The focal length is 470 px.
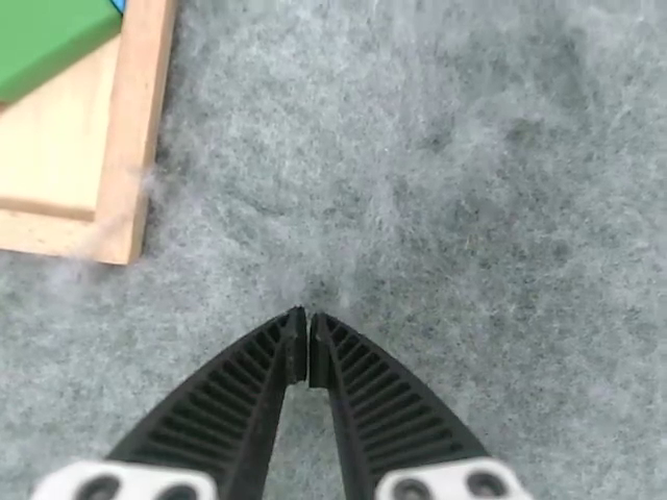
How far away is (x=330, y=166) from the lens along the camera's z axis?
0.135 metres

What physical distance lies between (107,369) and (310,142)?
0.085m

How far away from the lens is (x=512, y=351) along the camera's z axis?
14.3 cm

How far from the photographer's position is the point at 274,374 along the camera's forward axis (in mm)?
104

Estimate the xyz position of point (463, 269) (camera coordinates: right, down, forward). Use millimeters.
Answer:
(36, 6, 141)

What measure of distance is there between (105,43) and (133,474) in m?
0.111

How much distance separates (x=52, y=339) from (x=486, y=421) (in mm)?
126

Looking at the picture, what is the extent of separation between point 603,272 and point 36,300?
0.164 metres

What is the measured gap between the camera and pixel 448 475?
2.87 inches

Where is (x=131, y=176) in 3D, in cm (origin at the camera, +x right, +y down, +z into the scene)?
(-5.6, -2.0, 12.5)

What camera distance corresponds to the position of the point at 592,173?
144mm

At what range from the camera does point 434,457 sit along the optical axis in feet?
0.262

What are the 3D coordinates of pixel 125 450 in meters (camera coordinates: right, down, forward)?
(-0.036, 0.033, 0.079)

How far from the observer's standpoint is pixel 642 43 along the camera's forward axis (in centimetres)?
14.5

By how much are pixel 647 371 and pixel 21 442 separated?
7.32 inches

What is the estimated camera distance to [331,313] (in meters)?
0.136

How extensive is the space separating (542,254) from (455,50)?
6.6 centimetres

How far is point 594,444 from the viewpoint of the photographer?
0.147 meters
